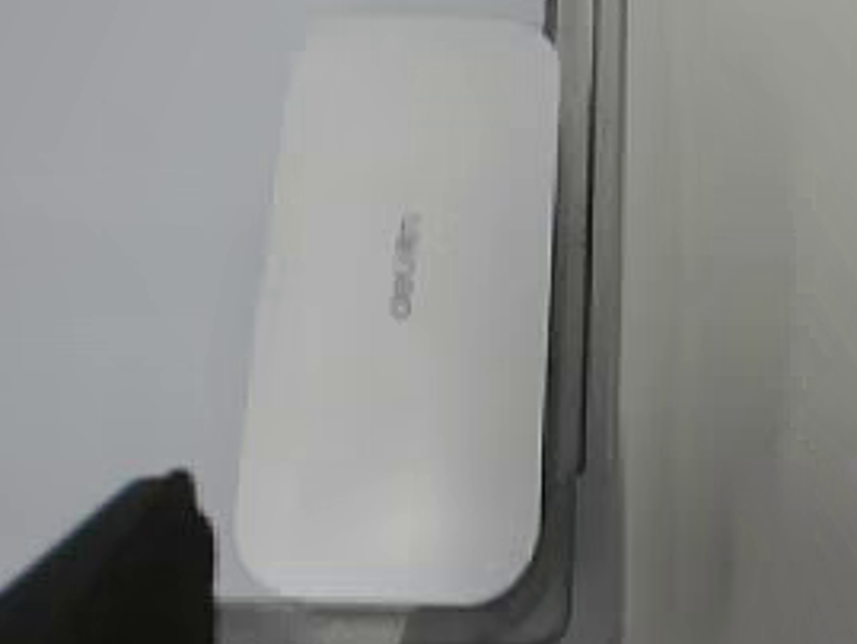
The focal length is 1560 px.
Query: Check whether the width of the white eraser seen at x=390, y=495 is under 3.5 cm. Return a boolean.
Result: false
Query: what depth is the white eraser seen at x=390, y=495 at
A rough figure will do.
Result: approx. 0.31 m
